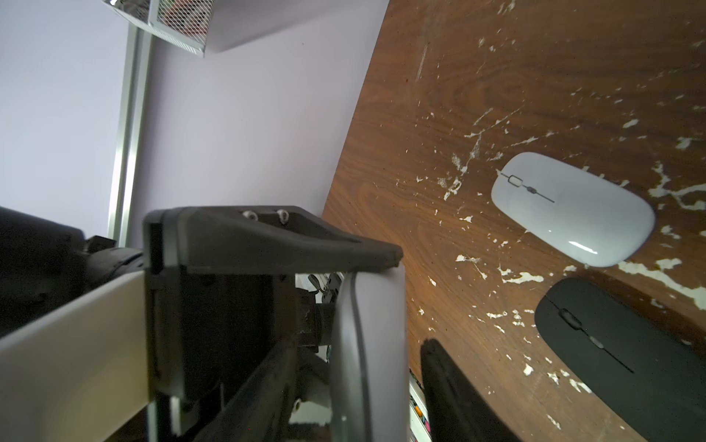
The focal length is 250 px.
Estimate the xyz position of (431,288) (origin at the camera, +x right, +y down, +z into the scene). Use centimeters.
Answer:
(9.6, 8.5, 30.8)

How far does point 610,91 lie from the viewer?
0.649 ft

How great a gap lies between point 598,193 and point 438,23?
319 mm

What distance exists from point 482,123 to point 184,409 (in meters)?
0.331

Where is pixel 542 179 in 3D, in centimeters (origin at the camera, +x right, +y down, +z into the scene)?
(15.7, -2.8, 20.7)

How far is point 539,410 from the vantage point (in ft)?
0.671

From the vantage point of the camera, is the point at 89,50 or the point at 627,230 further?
the point at 89,50

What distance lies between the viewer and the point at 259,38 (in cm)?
46.5

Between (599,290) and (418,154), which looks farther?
(418,154)

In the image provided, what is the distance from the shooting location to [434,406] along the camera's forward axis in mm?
85

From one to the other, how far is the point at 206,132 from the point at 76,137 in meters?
0.192

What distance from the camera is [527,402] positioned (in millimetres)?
212

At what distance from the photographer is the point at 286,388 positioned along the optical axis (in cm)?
8.8

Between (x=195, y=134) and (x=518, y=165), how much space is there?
0.533 m

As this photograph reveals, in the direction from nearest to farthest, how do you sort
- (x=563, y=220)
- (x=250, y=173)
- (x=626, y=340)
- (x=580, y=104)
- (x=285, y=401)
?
(x=285, y=401), (x=626, y=340), (x=563, y=220), (x=580, y=104), (x=250, y=173)

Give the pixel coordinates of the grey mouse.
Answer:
[370,344]

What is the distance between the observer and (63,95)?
0.392m

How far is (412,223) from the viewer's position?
35.1cm
